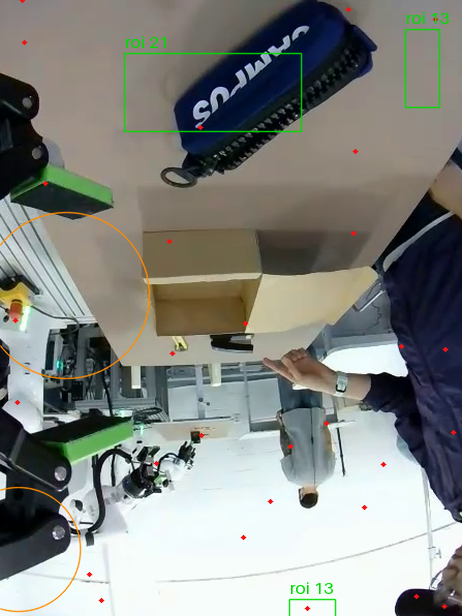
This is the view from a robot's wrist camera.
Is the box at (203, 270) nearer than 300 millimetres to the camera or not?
nope
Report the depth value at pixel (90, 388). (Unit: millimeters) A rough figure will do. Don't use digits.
two thousand seven hundred thirty-seven millimetres
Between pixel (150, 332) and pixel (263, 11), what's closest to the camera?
pixel (263, 11)
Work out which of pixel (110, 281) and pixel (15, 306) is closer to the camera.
pixel (110, 281)
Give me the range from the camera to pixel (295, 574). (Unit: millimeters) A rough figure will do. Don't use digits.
three thousand four hundred one millimetres
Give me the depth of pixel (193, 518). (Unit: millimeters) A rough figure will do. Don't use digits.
three thousand six hundred eighty-five millimetres
